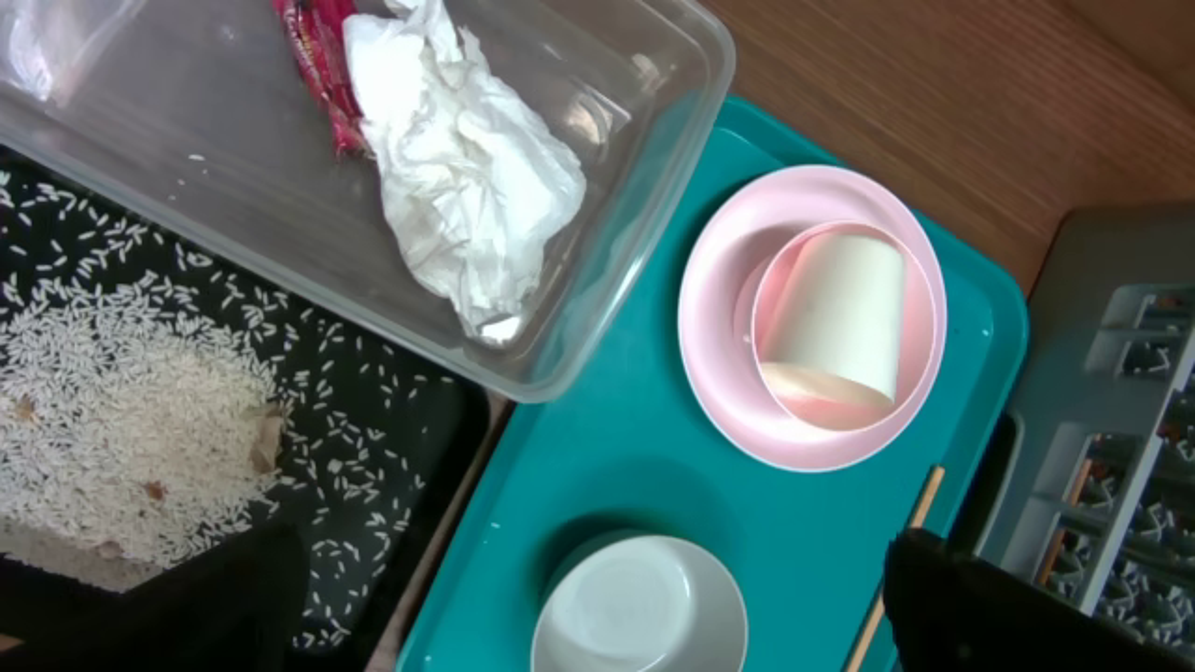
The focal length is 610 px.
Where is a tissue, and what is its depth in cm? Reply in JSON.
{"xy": [482, 180], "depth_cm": 29.7}
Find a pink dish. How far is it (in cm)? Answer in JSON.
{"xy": [803, 196], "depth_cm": 37.7}
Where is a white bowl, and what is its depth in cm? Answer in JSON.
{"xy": [645, 609], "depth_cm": 36.7}
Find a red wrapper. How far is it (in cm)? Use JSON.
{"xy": [318, 64], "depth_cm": 27.7}
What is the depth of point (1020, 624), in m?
0.067
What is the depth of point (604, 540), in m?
0.352
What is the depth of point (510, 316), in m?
0.325
